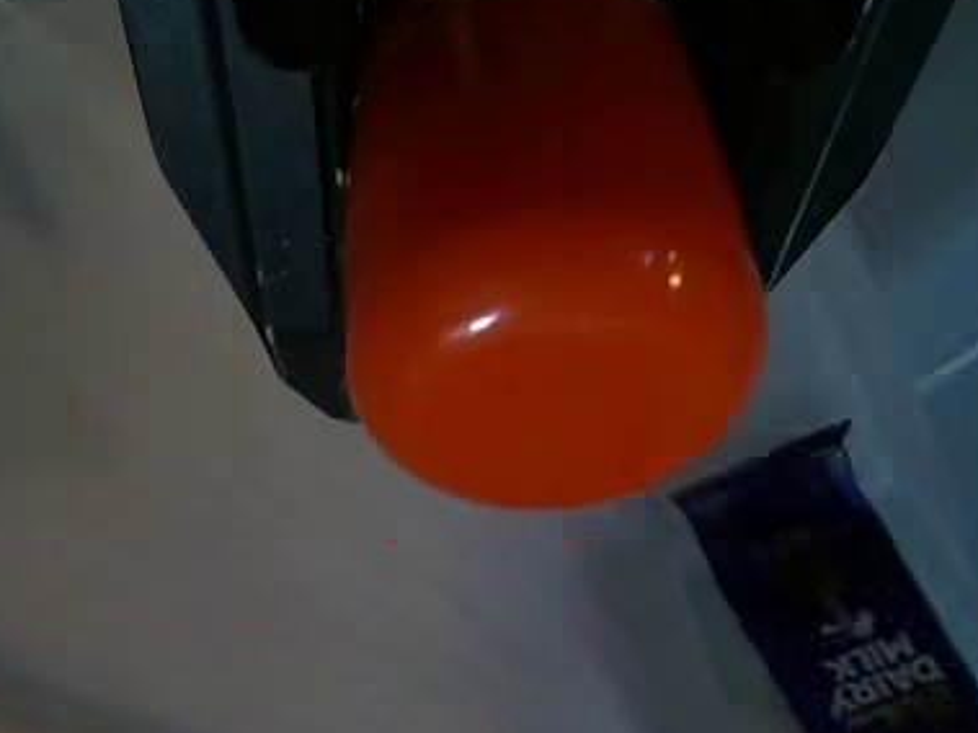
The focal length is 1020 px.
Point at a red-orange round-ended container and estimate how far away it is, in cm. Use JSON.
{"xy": [556, 298], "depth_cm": 6.2}
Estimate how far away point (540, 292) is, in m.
0.061
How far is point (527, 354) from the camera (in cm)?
6.4
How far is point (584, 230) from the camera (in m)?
0.062
